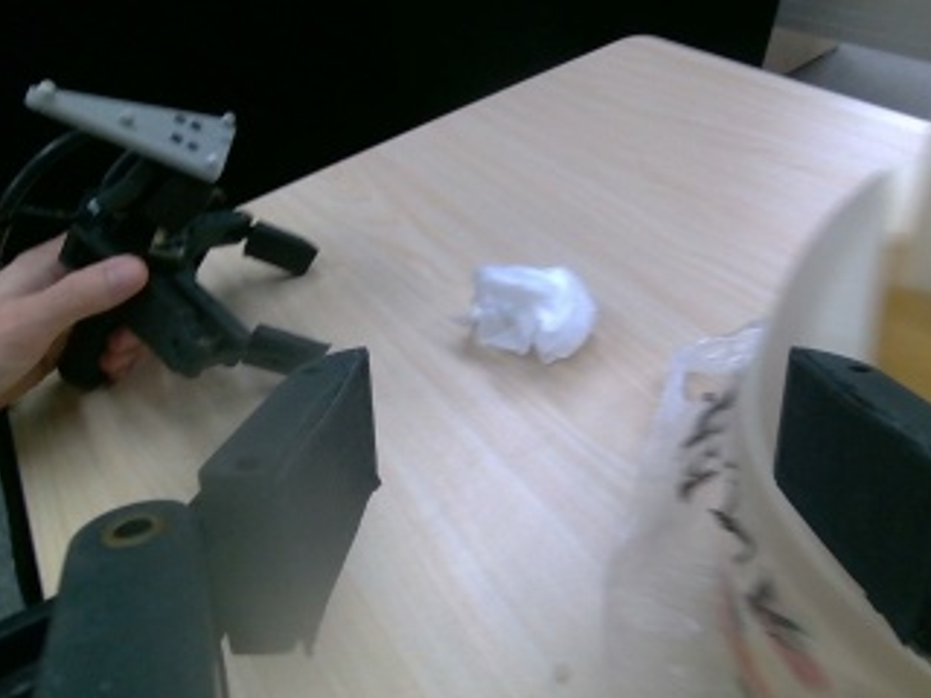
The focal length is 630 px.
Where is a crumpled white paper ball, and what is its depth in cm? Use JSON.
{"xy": [530, 309], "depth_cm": 30.9}
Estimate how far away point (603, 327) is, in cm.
34.9
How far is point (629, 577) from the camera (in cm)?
24.9
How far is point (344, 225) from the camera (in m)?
0.447
